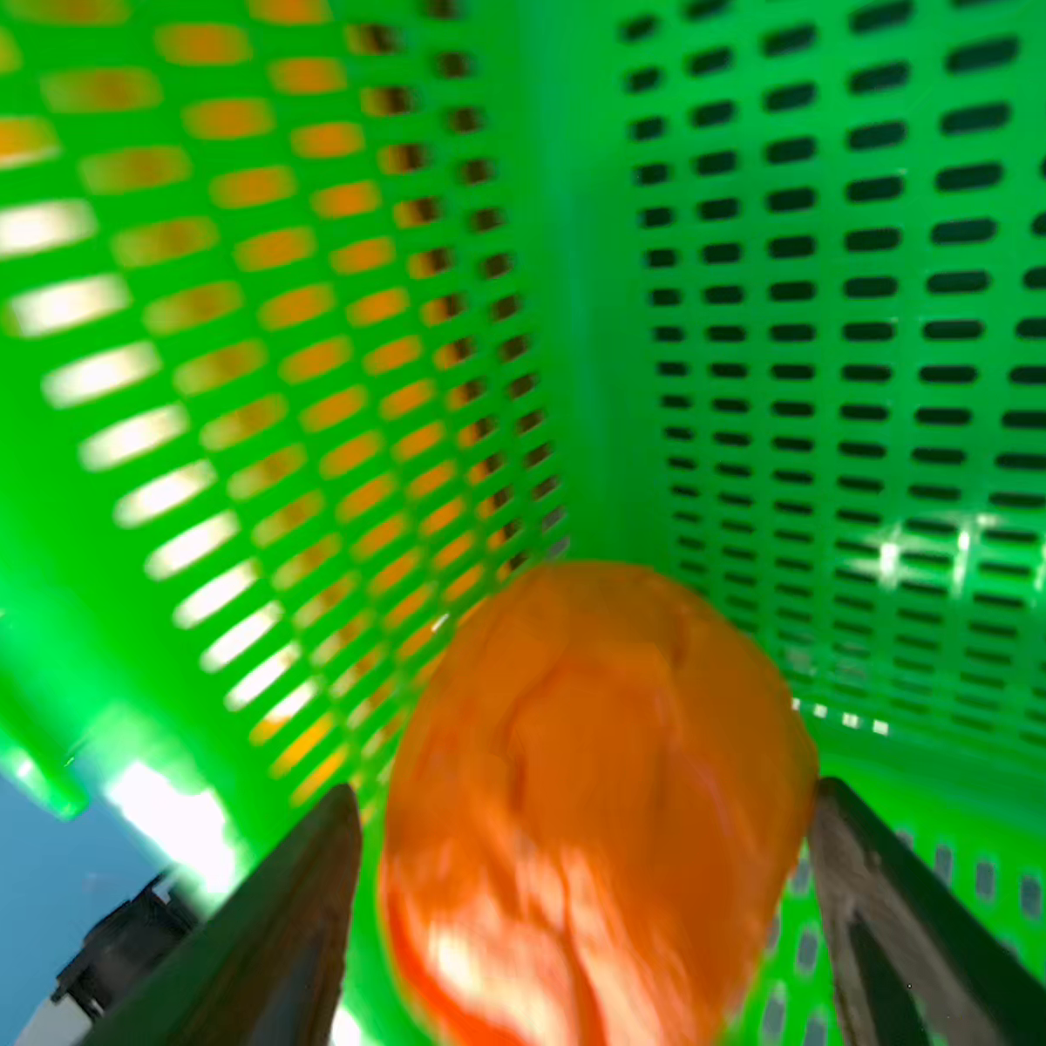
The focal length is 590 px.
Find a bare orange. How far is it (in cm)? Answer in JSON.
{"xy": [594, 769], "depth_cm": 9.2}
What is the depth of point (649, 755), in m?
0.09
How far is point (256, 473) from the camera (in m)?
0.09
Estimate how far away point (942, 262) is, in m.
0.09
